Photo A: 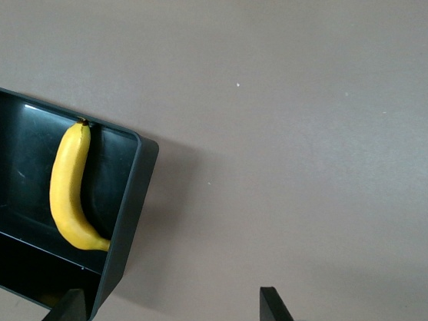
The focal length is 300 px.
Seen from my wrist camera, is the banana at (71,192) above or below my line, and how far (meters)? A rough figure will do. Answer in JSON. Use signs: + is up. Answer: {"up_m": 0.02}
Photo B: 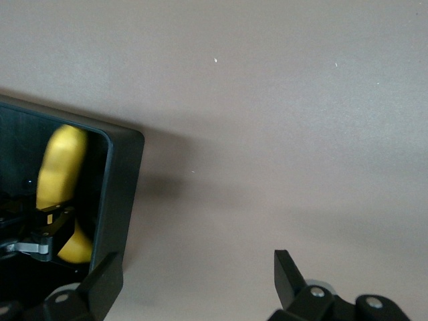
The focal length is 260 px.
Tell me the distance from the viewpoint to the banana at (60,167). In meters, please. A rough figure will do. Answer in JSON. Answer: {"result_m": 0.30}
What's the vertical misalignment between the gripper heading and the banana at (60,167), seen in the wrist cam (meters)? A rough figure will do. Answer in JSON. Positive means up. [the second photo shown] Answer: {"up_m": 0.04}
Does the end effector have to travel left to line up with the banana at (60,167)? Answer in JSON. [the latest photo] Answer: {"result": true}
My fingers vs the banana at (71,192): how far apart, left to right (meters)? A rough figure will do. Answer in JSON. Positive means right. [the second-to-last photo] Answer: {"right_m": -0.16}
